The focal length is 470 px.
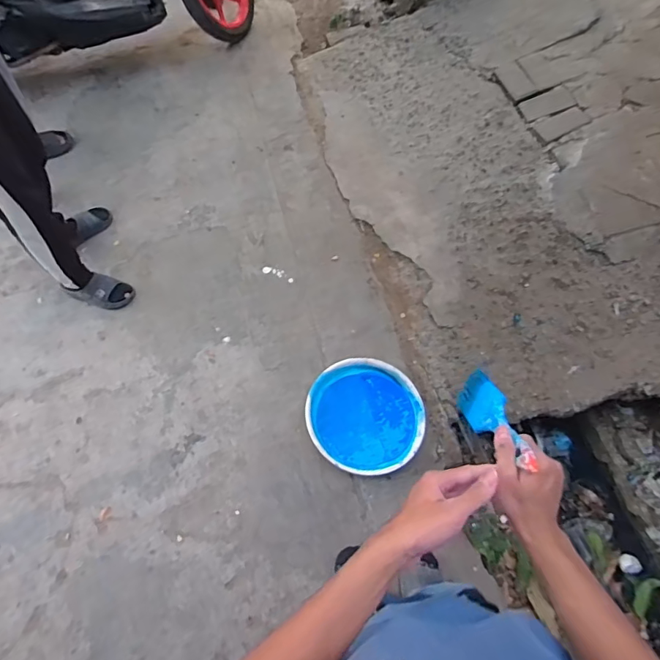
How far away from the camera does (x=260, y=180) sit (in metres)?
1.953

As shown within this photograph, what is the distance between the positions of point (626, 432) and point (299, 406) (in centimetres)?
117.2

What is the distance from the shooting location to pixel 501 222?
1.862 meters

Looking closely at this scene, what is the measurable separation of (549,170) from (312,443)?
4.709ft

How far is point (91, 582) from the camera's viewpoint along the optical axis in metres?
1.347

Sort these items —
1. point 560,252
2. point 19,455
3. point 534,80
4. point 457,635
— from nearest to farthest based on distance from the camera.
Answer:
point 457,635 < point 19,455 < point 560,252 < point 534,80

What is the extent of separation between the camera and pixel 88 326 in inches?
66.21

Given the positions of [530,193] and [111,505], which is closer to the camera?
[111,505]

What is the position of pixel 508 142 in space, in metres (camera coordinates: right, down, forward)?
(0.750, -0.787, 1.961)

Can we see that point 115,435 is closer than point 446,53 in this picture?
Yes

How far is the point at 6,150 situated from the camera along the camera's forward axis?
3.946 ft

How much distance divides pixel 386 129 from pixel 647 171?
1.046 m

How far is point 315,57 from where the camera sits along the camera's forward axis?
233.4 cm

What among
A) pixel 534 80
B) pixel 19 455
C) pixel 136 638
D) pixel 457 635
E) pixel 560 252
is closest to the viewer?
pixel 457 635

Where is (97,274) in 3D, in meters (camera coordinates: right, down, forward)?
(-0.829, -0.197, 1.669)

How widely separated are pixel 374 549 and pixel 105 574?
1247 mm

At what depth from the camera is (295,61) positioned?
2321 mm

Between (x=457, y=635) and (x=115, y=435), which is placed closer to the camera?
(x=457, y=635)

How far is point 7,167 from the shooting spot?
1214 mm

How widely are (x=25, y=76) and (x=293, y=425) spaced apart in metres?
2.094

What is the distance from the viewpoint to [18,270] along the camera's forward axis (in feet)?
5.953

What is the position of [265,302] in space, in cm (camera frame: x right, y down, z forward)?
(-23.5, -10.1, 171.8)

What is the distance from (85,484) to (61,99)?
1.808 meters
